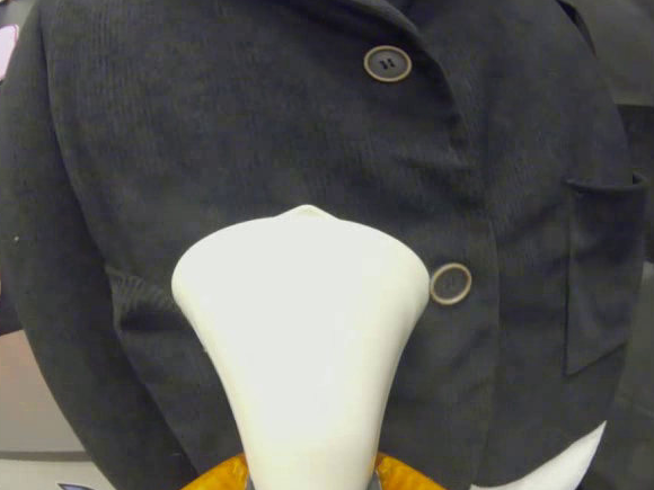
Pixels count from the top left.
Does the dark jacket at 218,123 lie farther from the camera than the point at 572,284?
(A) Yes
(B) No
B
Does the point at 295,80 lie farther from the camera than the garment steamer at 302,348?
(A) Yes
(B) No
A
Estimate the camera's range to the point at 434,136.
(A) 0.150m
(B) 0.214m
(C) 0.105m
A
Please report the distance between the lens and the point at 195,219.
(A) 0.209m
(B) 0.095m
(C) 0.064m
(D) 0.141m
D
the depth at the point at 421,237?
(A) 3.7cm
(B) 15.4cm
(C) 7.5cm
B
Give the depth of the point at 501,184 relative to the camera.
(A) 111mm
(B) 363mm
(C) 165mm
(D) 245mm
C
